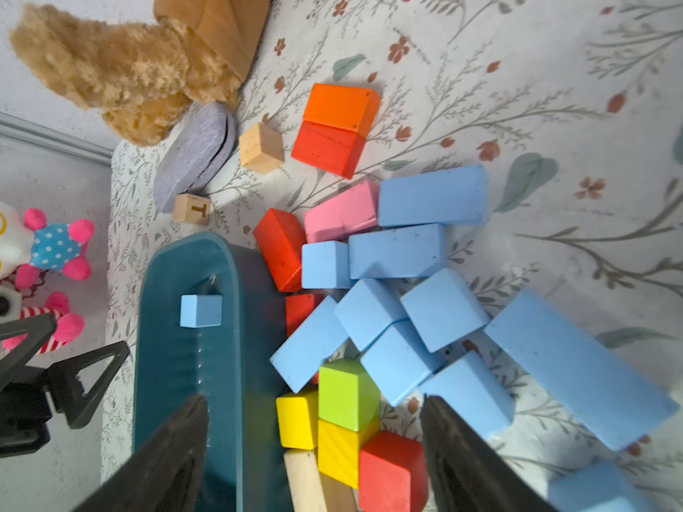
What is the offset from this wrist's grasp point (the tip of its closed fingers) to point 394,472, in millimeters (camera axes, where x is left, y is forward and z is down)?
(-36, 62, 59)

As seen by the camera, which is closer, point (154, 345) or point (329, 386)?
point (329, 386)

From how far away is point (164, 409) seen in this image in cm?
27.4

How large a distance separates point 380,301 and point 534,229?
87 millimetres

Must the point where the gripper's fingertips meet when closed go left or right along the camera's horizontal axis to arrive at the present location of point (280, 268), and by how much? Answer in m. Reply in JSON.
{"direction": "left", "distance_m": 0.040}

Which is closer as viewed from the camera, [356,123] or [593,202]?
[593,202]

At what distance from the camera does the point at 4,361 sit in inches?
6.78

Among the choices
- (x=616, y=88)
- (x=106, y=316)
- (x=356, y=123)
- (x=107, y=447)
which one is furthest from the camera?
(x=106, y=316)

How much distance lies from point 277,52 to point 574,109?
10.23 inches

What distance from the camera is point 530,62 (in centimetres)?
16.6

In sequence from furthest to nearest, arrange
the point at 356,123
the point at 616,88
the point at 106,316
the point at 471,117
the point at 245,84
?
the point at 106,316 → the point at 245,84 → the point at 356,123 → the point at 471,117 → the point at 616,88

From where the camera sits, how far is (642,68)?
0.466ft

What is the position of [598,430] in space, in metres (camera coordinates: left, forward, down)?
(-0.105, 0.130, 0.067)

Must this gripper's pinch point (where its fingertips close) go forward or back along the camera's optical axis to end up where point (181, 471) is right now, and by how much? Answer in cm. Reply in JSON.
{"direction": "back", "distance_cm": 1.9}

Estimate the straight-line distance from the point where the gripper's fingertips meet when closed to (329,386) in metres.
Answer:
0.095

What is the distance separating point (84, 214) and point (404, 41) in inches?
27.59

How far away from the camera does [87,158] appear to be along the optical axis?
57.8 centimetres

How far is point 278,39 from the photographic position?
28.9 centimetres

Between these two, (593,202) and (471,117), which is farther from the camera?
(471,117)

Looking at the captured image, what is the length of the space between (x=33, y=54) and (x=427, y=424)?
330 millimetres

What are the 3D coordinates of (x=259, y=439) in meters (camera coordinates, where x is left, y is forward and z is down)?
(0.055, 0.187, 0.114)

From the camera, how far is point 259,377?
0.660ft

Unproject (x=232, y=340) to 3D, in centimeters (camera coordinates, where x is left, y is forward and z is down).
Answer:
(11.3, 28.6, 8.1)

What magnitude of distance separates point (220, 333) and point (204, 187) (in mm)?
171

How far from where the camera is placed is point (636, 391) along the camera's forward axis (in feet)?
0.411

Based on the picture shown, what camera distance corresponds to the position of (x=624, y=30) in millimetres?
146

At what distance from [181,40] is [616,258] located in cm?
33.4
